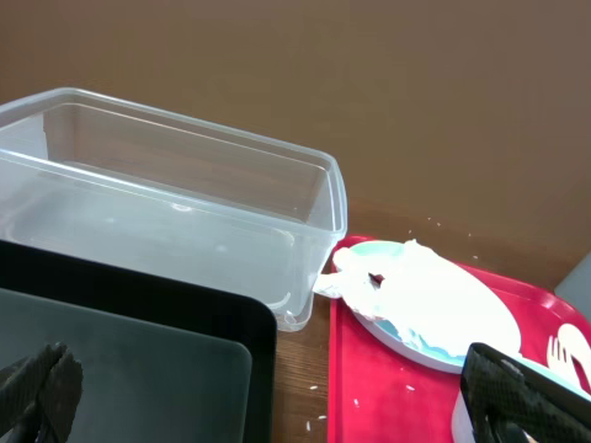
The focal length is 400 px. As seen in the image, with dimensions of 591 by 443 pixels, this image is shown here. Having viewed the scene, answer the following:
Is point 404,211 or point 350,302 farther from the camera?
point 404,211

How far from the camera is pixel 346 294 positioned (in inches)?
14.39

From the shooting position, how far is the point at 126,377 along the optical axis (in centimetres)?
26.3

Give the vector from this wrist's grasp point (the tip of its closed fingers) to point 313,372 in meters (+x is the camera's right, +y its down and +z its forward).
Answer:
(0.020, 0.085, 0.222)

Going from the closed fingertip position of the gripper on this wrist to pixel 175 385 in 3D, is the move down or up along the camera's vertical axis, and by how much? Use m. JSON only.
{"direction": "down", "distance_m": 0.079}

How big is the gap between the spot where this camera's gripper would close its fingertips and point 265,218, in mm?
207

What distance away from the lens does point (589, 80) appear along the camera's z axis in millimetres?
544

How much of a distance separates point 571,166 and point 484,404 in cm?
64.1

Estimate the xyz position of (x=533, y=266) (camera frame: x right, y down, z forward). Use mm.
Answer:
(344, 65, 595)

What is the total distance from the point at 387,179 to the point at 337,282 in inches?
11.33

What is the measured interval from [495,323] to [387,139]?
0.288 metres

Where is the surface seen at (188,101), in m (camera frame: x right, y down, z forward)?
(-0.153, -0.172, 0.565)

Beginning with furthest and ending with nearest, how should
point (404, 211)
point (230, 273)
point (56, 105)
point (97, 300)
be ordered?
point (404, 211), point (56, 105), point (230, 273), point (97, 300)

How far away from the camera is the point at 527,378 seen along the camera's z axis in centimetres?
7.6

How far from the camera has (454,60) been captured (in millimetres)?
534

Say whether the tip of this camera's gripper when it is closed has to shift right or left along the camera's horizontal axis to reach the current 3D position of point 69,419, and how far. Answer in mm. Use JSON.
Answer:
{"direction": "left", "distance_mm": 46}

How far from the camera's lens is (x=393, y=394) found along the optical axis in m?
0.317

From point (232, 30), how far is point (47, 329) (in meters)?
0.419

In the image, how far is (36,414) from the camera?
0.076m

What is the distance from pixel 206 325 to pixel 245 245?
0.071 m

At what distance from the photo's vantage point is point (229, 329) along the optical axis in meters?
0.312

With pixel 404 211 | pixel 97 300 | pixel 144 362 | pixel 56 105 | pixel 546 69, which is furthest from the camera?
pixel 404 211

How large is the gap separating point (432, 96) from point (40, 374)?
573 millimetres

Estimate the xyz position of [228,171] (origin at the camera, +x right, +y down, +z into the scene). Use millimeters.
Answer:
(-78, -58, 461)

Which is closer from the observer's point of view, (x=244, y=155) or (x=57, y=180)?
(x=57, y=180)

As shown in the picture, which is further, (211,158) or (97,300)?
(211,158)

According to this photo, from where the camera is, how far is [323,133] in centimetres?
58.5
